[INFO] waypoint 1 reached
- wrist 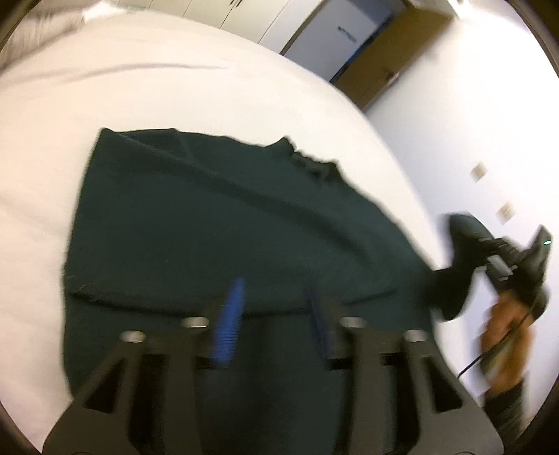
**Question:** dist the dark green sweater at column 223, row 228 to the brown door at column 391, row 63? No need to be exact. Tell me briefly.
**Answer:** Just about 114 in.

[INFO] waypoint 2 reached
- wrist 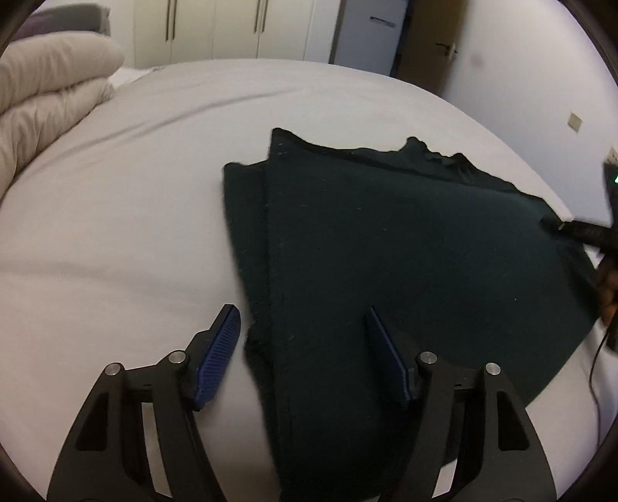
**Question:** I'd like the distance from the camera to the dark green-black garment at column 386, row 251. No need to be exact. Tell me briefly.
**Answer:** It's roughly 6 in from the lens.

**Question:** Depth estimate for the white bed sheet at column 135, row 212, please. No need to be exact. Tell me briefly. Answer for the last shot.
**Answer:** 7 in from the camera.

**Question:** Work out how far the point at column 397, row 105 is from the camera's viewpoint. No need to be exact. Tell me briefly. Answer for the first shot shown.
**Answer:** Somewhere near 69 in.

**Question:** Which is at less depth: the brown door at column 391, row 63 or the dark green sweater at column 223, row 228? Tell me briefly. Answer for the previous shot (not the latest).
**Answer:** The dark green sweater sits closer.

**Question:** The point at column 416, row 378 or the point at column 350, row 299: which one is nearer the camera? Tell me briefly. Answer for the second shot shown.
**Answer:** Going with the point at column 416, row 378.

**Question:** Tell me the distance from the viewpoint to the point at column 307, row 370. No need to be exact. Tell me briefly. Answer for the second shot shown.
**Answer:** Roughly 4 in from the viewpoint.

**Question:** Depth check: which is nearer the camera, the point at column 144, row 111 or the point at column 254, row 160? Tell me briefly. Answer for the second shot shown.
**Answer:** Pretty sure it's the point at column 254, row 160.

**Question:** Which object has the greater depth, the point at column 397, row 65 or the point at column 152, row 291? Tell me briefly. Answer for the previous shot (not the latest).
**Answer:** The point at column 397, row 65 lies farther out.

